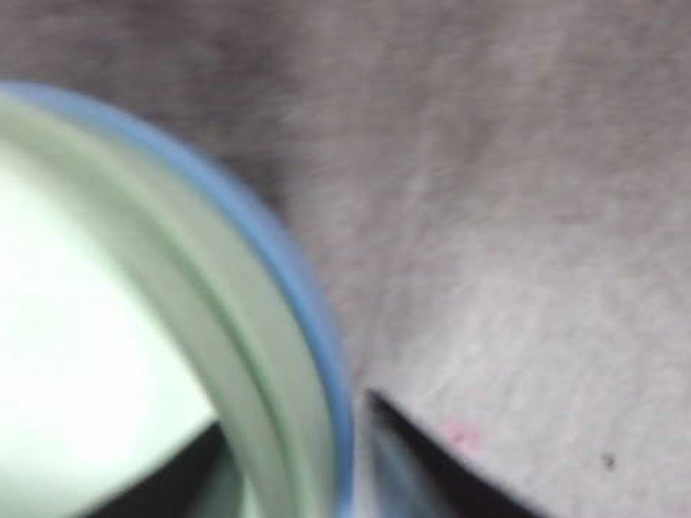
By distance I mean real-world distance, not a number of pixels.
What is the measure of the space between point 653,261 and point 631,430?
1.75 inches

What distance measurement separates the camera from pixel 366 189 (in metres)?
0.161

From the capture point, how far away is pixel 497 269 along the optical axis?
16.2 cm

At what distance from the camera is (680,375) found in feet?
0.532

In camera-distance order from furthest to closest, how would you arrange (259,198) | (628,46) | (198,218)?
(259,198) → (628,46) → (198,218)

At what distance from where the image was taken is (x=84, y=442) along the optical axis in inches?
6.47

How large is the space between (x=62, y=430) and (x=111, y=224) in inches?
3.63

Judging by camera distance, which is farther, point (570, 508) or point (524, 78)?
point (570, 508)

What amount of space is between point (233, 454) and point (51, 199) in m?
0.047

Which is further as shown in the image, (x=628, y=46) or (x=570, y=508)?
(x=570, y=508)

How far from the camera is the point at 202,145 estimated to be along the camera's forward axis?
165 millimetres

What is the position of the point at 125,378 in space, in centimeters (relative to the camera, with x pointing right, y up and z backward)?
(-5.5, -3.0, -16.2)

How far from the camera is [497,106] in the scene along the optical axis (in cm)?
15.2

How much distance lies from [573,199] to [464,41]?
4.3 cm

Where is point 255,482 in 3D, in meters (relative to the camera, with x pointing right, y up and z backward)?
(-0.015, -0.037, -0.106)

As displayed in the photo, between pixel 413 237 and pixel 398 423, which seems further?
pixel 413 237

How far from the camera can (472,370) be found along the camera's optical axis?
0.171 meters

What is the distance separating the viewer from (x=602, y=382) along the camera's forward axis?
166mm

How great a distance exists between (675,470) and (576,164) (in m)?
0.082

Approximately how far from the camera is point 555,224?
15.7 cm

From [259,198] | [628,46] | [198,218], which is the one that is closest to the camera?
[198,218]

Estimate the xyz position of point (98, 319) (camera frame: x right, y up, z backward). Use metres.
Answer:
(-0.061, -0.015, -0.159)

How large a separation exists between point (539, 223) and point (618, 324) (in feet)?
0.103
